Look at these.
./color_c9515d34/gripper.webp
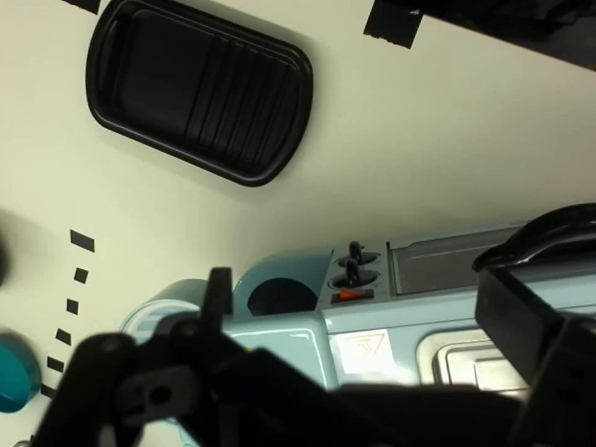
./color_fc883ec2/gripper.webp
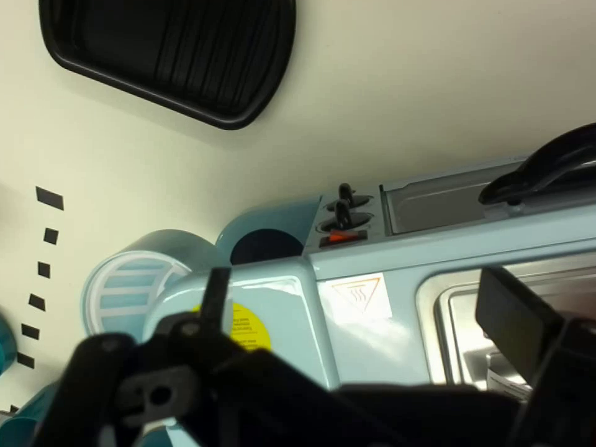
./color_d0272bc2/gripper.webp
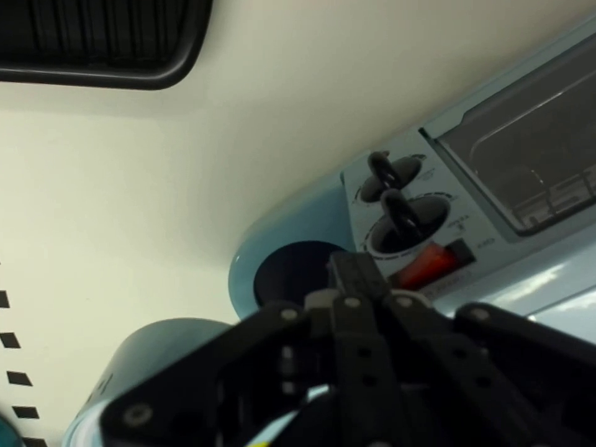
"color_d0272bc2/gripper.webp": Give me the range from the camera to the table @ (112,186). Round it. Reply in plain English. That's 36 cm.
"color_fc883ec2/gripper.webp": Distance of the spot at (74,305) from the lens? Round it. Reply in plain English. The spot at (74,305) sits about 57 cm away.
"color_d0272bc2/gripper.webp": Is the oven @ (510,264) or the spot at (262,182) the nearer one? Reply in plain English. The oven @ (510,264) is in front.
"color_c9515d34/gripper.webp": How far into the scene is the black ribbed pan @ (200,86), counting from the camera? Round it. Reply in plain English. It's roughly 51 cm from the lens.
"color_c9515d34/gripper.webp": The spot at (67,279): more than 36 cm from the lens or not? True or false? True.
